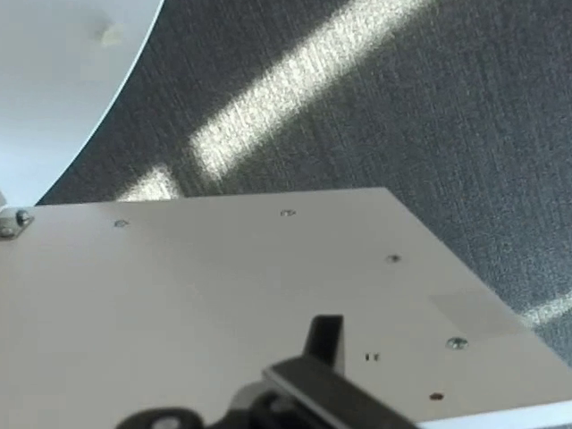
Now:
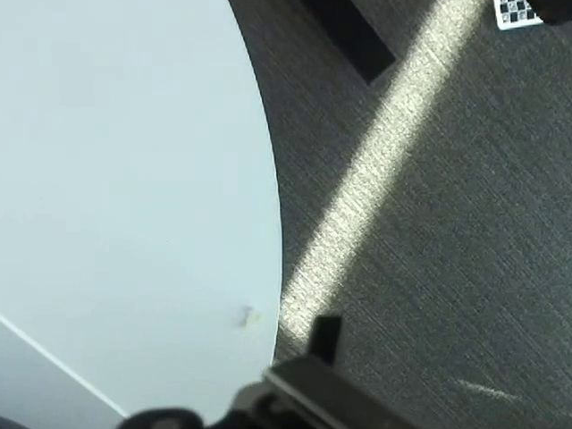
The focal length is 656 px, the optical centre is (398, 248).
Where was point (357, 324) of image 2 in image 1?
[272, 183]
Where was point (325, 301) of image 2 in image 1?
[249, 147]
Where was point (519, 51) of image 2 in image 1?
out of view
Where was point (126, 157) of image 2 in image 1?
out of view
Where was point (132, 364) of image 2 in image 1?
out of view
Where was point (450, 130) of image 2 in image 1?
[442, 30]
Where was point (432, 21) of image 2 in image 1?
out of view
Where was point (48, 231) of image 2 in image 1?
out of view
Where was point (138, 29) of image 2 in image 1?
out of view
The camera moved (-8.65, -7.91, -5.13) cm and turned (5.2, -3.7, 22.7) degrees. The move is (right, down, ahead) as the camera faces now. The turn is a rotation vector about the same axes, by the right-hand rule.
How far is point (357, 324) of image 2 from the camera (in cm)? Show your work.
In image 1: (272, 183)
Lens distortion: small
Without the rotation = (272, 183) rotated by (-5.2, 3.7, -22.7) degrees = (311, 286)
Disparity in x = 311 - 357 = -46 px
Pixels from centre = 311 - 398 = -87 px
Depth = (focal length * move right - pixels from centre * move ahead) / disparity = (656 * (-8.65) - (-87) * (-5.13)) / (-46) = (-5674.4 - 446.31) / (-46) = -6120.71 / (-46) = 133.1 cm
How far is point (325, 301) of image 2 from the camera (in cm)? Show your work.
In image 1: (249, 147)
Lens distortion: small
Without the rotation = (249, 147) rotated by (-5.2, 3.7, -22.7) degrees = (277, 262)
Disparity in x = 277 - 325 = -48 px
Pixels from centre = 277 - 398 = -121 px
Depth = (focal length * move right - pixels from centre * move ahead) / disparity = (656 * (-8.65) - (-121) * (-5.13)) / (-48) = (-5674.4 - 620.73) / (-48) = -6295.13 / (-48) = 131.1 cm
